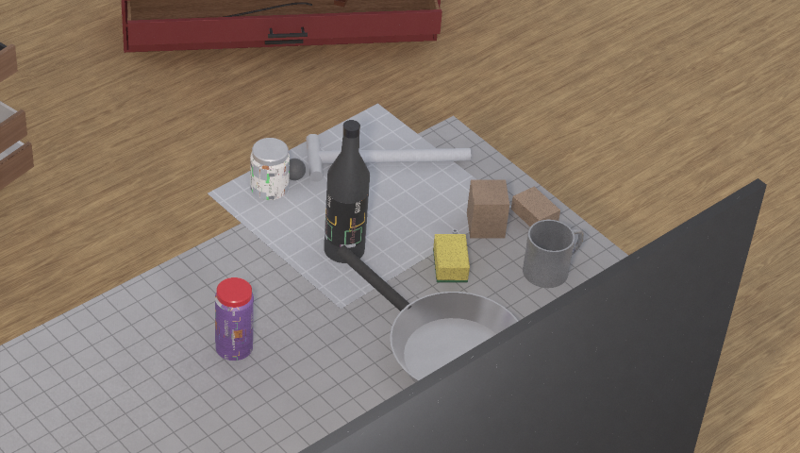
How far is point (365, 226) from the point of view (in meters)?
3.34

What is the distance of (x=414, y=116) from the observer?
490.4cm

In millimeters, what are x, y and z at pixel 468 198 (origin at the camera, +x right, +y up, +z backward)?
(129, 53, -3457)

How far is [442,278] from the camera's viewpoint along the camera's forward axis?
3.34 meters

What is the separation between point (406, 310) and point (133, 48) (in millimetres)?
2024

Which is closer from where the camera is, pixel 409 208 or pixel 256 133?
pixel 409 208

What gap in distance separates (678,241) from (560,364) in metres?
0.28

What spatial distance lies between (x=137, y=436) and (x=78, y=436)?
0.10m

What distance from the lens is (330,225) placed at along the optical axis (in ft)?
10.87

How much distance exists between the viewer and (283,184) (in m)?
3.46

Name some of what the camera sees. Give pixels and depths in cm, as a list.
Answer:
- ball (296, 169): 348.9 cm
- bottle (347, 197): 325.1 cm

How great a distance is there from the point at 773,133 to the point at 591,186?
22.50 inches

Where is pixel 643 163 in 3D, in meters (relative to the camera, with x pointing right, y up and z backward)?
(0.643, 0.166, -4.824)

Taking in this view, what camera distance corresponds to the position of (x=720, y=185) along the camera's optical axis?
4.78m

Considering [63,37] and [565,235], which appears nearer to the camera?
[565,235]

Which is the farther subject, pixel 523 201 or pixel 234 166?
pixel 234 166

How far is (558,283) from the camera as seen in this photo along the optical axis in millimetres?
3352

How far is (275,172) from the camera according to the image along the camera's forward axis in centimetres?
342.0
